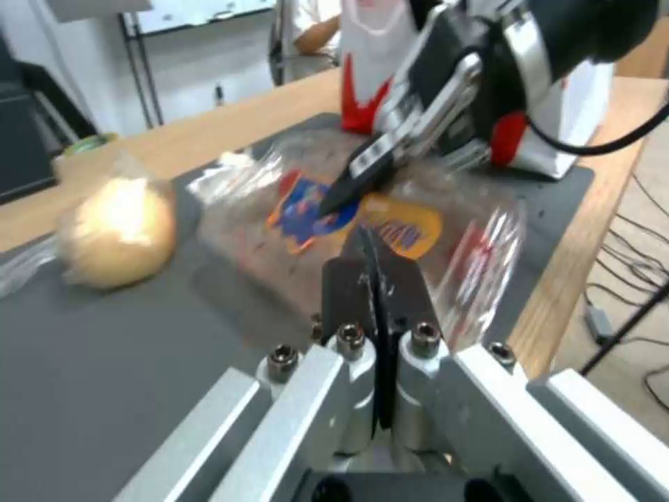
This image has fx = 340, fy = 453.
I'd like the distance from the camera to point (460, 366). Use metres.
0.079 meters
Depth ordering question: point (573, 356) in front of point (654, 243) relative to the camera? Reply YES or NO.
YES
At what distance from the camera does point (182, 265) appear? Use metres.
0.286 meters
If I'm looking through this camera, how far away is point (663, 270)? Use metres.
1.392 meters
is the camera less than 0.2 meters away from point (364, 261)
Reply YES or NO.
YES
